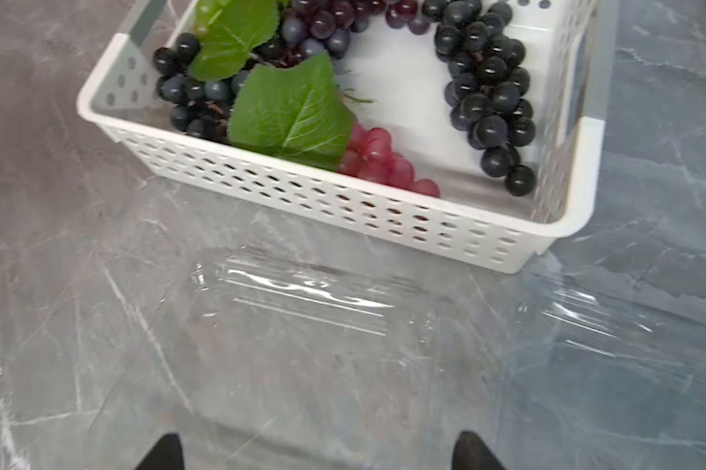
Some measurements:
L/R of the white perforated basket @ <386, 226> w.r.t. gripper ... Right.
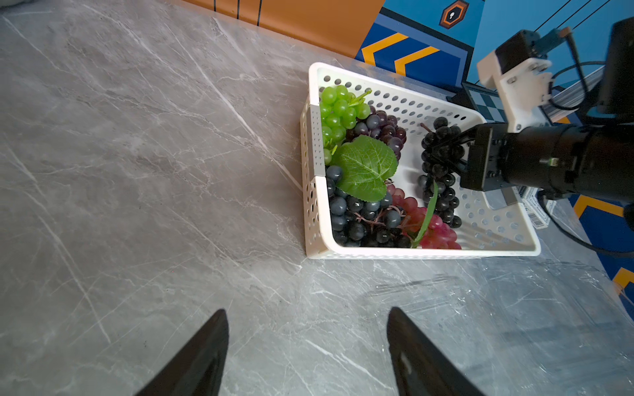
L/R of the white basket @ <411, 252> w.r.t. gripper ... Right.
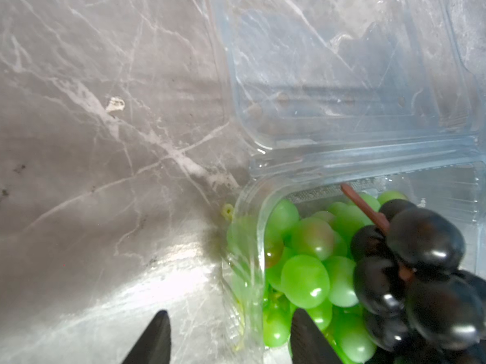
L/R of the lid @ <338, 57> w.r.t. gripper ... Right.
